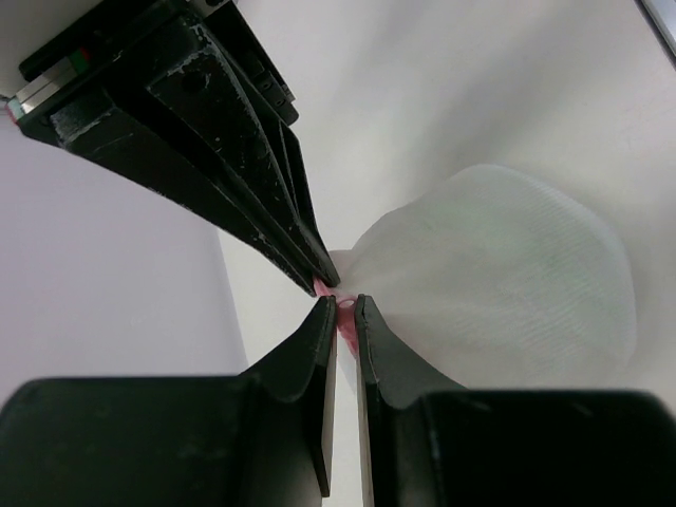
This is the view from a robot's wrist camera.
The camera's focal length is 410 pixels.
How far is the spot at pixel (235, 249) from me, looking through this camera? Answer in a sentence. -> The range from the camera to the spot at pixel (235, 249) is 0.738 metres.
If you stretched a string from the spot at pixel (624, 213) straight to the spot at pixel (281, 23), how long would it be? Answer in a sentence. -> The direct distance between the spot at pixel (624, 213) and the spot at pixel (281, 23) works out to 0.467 metres.
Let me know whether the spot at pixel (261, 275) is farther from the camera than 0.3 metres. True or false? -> true
